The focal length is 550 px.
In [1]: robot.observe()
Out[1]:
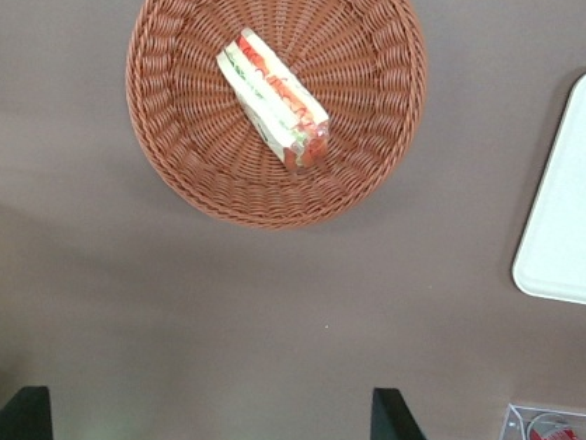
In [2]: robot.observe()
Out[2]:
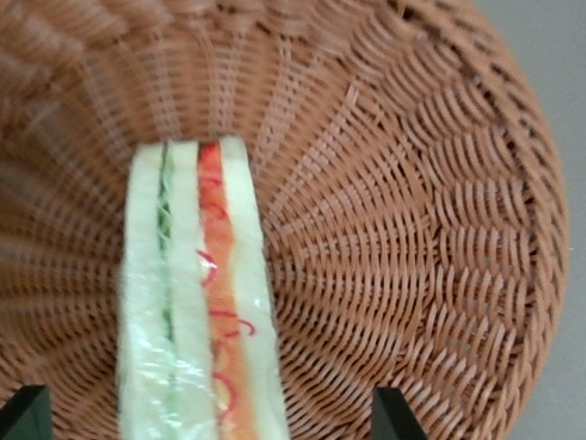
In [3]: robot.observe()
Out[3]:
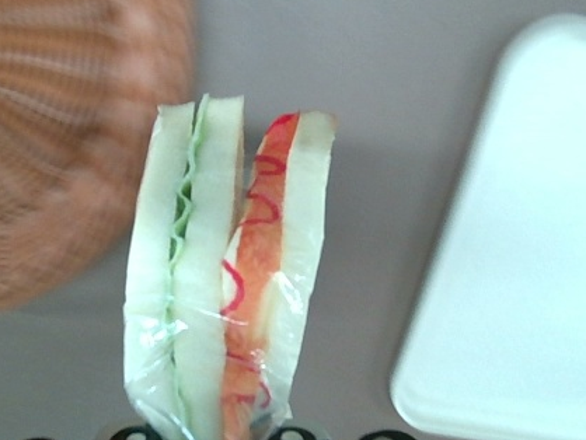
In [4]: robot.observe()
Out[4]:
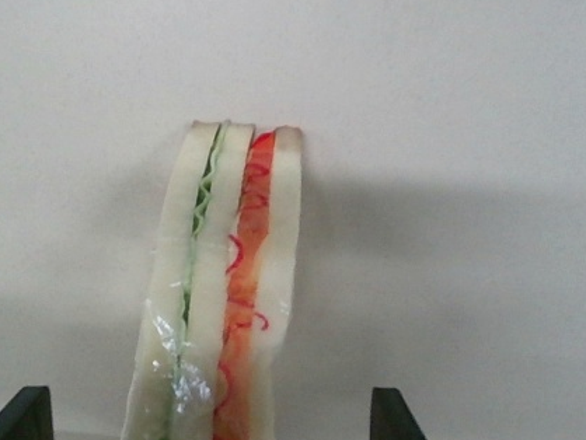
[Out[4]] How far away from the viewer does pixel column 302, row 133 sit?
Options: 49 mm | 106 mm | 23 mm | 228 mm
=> 228 mm
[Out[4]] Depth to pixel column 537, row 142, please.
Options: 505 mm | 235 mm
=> 235 mm
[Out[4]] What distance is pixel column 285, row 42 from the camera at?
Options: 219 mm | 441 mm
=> 219 mm
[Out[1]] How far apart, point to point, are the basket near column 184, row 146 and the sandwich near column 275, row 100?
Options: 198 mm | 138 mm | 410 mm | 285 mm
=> 138 mm
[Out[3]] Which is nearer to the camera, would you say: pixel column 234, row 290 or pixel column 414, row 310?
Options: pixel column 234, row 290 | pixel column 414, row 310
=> pixel column 234, row 290
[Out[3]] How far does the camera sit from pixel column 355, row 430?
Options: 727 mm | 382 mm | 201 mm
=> 382 mm
